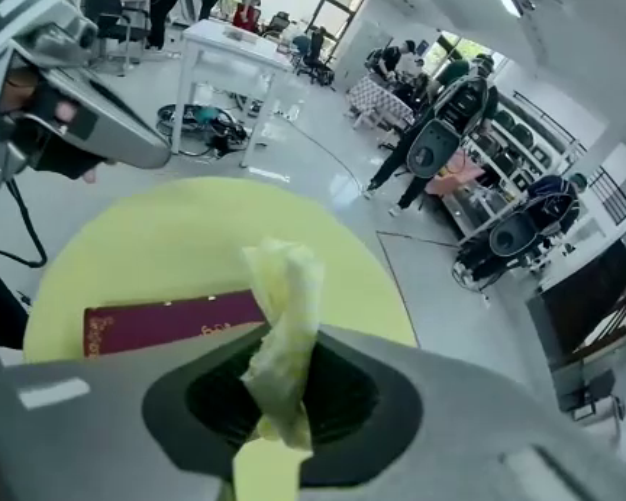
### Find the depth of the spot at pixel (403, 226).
2092mm or so.

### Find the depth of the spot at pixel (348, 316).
373mm or so.

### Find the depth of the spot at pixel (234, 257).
319mm or so.

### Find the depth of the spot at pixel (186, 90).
878mm or so.

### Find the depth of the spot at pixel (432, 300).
1715mm or so.

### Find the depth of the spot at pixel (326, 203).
1682mm or so.

